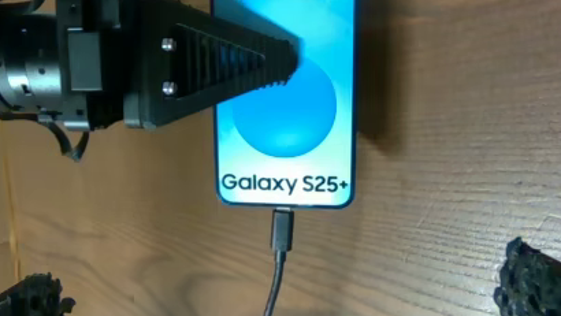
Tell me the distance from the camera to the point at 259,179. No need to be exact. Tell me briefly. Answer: About 238 millimeters.
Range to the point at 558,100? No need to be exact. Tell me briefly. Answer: The depth is 202 millimeters.
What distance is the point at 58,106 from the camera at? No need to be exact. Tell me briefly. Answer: Approximately 225 millimeters.
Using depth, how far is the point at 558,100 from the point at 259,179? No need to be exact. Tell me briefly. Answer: About 146 millimeters apart.
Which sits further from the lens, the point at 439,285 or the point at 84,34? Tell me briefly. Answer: It's the point at 439,285.
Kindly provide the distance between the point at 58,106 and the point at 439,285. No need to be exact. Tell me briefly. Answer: Roughly 229 millimeters in a straight line.
